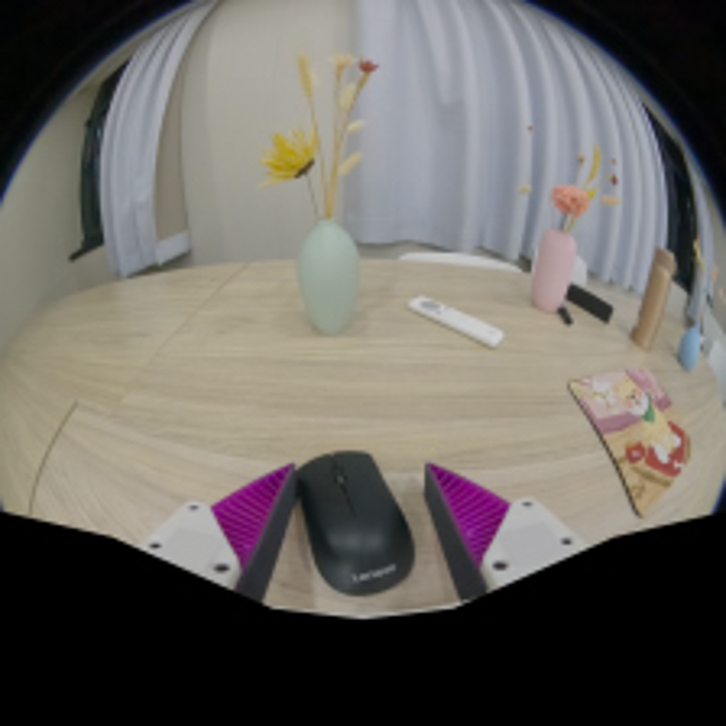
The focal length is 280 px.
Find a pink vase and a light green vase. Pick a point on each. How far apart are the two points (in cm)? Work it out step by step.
Pink vase: at (559, 251), depth ≈ 35.1 cm
Light green vase: at (328, 264), depth ≈ 28.2 cm
Gap across the image ≈ 36.2 cm
Depth gap = 35.1 − 28.2 = 6.9 cm
Straight-line distance = √(gap across the image² + depth gap²) = √(36.2² + 6.9²) = 36.9 cm
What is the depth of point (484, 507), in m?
0.10
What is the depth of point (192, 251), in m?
0.95
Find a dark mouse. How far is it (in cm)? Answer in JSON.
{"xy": [361, 542], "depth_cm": 11.0}
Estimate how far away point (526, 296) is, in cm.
47.2
